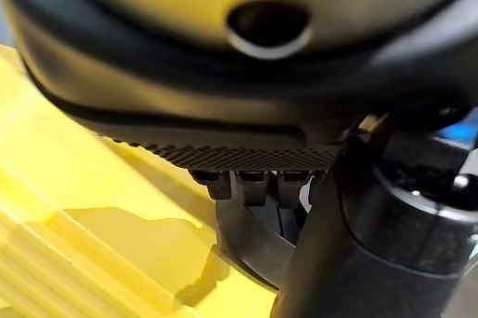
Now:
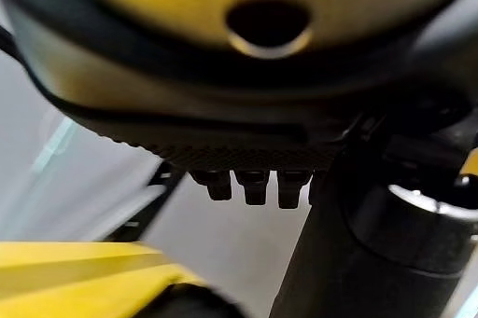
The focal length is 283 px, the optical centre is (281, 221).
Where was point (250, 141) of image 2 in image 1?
on the gripper
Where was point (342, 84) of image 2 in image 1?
on the gripper
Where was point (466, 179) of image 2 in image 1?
on the gripper
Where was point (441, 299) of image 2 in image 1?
on the gripper
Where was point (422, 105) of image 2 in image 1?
on the gripper
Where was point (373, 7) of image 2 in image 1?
on the gripper
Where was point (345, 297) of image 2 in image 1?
on the gripper
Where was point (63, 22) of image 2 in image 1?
on the gripper
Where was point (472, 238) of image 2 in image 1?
on the gripper
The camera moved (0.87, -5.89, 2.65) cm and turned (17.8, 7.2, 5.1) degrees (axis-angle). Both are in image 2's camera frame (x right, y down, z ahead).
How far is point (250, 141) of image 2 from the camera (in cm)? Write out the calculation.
Match in image 1: it moves with the camera, so can't triangulate
Estimated depth ~ 6.2 cm
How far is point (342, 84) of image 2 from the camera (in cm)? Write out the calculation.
Match in image 1: it moves with the camera, so can't triangulate
Estimated depth ~ 4.6 cm
